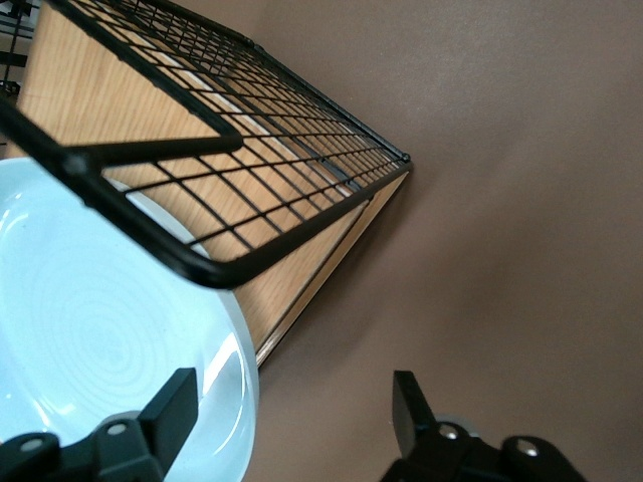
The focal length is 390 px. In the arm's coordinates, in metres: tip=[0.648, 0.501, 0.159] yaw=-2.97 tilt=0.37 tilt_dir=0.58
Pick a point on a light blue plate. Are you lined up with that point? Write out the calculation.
Light blue plate: at (98, 321)
Where the gripper would land: (378, 265)
Error right in the picture: about -0.106 m
Error up in the picture: about 0.012 m, after correcting for the viewing angle (in raw pixels, the point is below the landing spot)
Picture right, in the arm's axes = (cos(yaw), sin(yaw)) = (cos(-2.97), sin(-2.97)) = (-0.985, -0.171)
Picture up, in the arm's axes = (-sin(yaw), cos(yaw)) = (0.171, -0.985)
Move = error right * picture right + error up * picture up = -0.106 * (-0.985, -0.171) + 0.012 * (0.171, -0.985) = (0.106, 0.006) m
New position = tip + move = (0.648, 0.501) + (0.106, 0.006) = (0.754, 0.507) m
Length of the move = sqrt(0.106^2 + 0.006^2) = 0.106 m
Lined up (within 0.02 m)? 0.106 >= 0.02, so no
